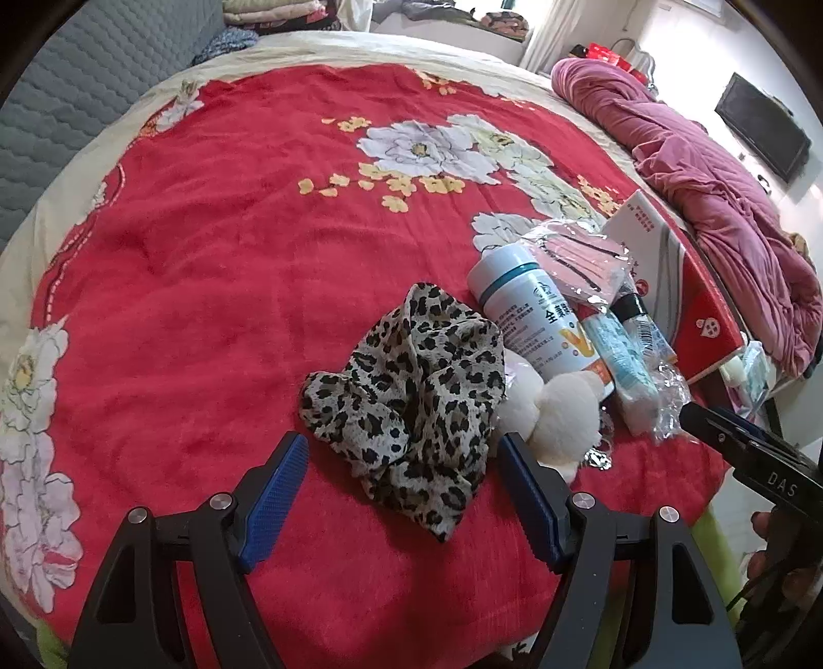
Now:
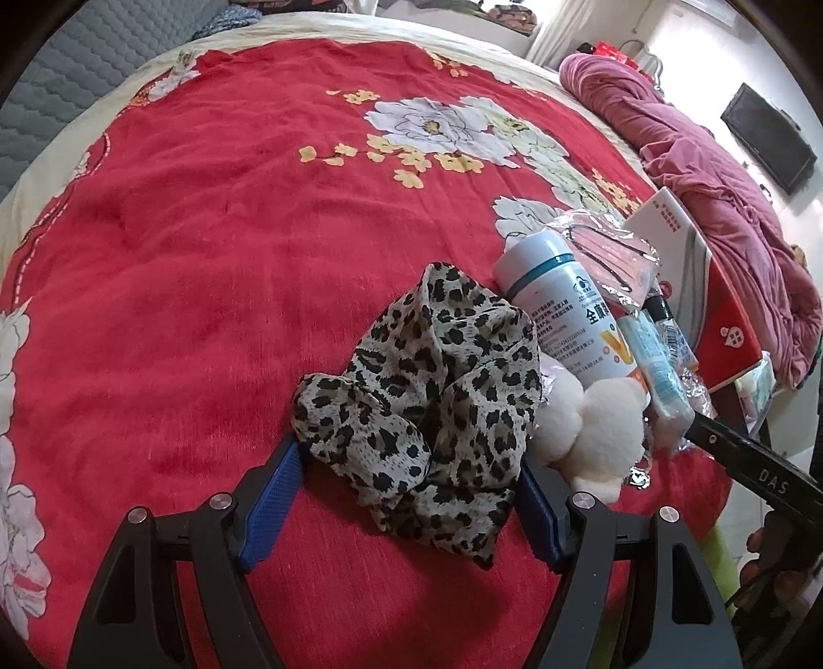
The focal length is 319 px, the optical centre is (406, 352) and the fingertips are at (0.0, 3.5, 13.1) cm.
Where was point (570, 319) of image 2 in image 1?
[531, 320]
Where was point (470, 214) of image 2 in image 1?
[451, 233]
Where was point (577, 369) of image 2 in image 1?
[540, 363]
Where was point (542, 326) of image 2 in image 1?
[508, 328]
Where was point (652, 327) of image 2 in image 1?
[613, 323]
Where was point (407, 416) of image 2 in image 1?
[391, 406]
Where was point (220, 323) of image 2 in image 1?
[238, 336]
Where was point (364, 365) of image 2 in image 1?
[359, 365]
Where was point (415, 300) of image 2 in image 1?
[400, 314]
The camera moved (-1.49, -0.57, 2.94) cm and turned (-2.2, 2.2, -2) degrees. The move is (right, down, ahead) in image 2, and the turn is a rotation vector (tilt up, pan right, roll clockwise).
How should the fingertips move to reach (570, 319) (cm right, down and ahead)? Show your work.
In image 1: (531, 320)
Lens distortion: too large to triangulate
Depth by eye: about 13.8 cm
Right of the camera: about 7.9 cm
Down from the camera: about -1.6 cm
From the fingertips = (right, down, depth) - fingertips = (7.9, -1.6, 13.8) - (0.0, 3.5, 13.1) = (7.9, -5.1, 0.7) cm
Between the fingers? no
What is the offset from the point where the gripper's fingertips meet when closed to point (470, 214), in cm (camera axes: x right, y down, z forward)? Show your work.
In image 1: (451, 233)
Lens distortion: too large to triangulate
Depth by eye: about 19.9 cm
Right of the camera: about 4.4 cm
Down from the camera: about -9.4 cm
From the fingertips = (right, down, depth) - fingertips = (4.4, -9.4, 19.9) - (0.0, 3.5, 13.1) = (4.4, -12.9, 6.8) cm
Between the fingers? no
